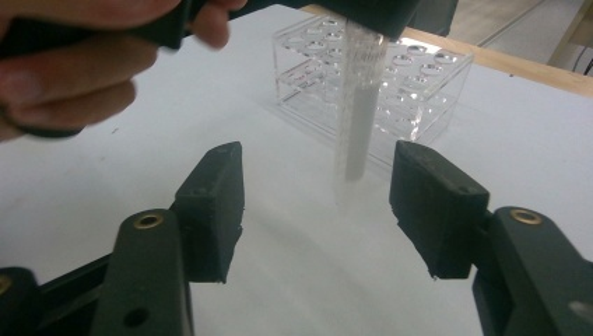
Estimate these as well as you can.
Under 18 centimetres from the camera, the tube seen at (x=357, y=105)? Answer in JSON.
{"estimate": true}
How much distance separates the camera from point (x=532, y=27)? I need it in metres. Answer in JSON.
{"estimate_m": 2.129}
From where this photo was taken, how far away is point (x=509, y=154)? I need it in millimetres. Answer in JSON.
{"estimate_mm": 263}
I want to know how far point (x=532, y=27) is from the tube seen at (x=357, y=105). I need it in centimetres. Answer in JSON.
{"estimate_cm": 276.4}
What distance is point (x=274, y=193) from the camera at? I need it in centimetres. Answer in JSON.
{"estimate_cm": 24.2}
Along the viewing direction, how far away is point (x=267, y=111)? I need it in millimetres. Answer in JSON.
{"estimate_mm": 320}
